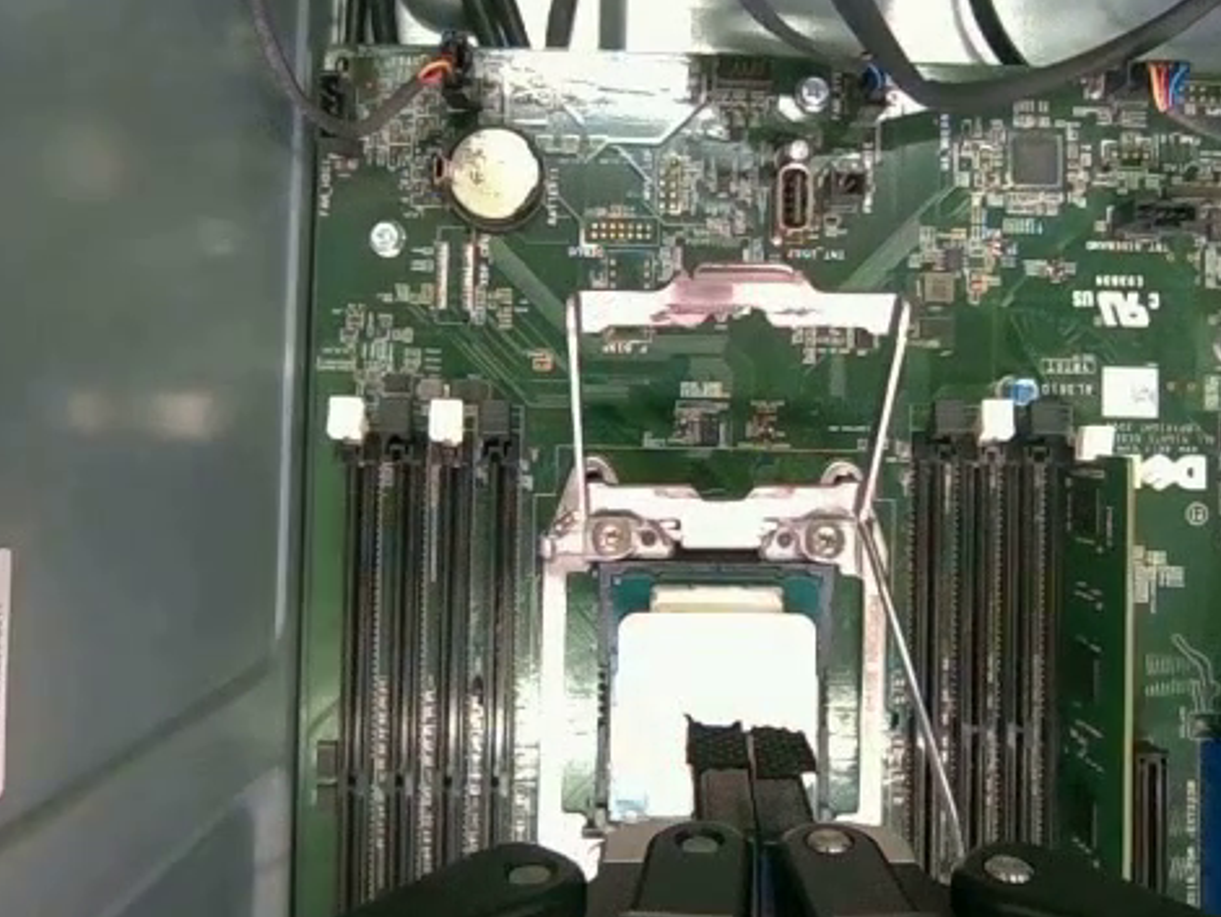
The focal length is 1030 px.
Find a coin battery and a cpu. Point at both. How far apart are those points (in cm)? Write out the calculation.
Coin battery: pixel (489, 177), depth: about 22.7 cm
Cpu: pixel (697, 681), depth: about 22.1 cm
Difference across the image: about 11.9 cm
Depth difference = 22.7 - 22.1 = 0.6 cm
Total distance = sqrt(difference across the image^2 + depth difference^2) = sqrt(11.9^2 + 0.6^2) = 11.9 cm
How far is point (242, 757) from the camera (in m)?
0.20
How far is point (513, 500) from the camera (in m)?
0.23
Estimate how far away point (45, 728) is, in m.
0.13
